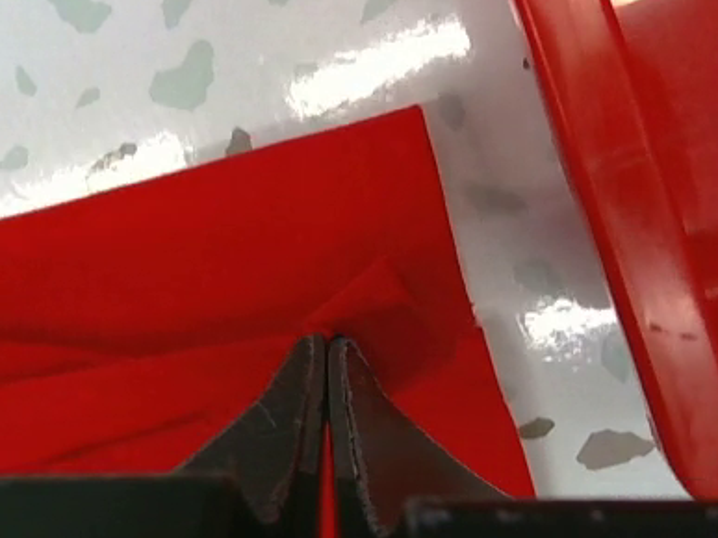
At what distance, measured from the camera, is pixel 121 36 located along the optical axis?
20.1 cm

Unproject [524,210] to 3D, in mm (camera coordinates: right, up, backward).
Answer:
(45, 16, -200)

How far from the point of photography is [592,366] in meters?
0.207

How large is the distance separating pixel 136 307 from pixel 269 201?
0.165 ft

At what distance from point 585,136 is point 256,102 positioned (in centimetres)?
10.8

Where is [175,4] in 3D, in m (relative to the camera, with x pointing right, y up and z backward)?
(-0.050, 0.072, -0.197)

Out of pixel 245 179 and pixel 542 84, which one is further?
pixel 245 179

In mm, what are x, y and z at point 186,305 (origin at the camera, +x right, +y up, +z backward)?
(-50, -10, -208)

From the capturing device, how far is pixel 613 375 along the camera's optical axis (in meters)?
0.207

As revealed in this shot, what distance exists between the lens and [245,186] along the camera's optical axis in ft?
0.667

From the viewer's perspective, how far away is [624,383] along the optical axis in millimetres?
207

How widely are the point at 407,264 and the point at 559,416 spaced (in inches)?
2.47

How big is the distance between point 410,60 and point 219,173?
6.1cm

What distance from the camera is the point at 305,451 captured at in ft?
0.295

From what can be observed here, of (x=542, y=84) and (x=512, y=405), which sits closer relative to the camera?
(x=542, y=84)

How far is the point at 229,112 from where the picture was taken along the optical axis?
0.663 ft

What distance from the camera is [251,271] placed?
20.5 centimetres

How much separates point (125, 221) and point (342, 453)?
0.140 m

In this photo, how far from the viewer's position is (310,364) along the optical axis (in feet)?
0.414

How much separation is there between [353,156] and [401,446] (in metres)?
0.121

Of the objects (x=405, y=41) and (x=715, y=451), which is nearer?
(x=715, y=451)
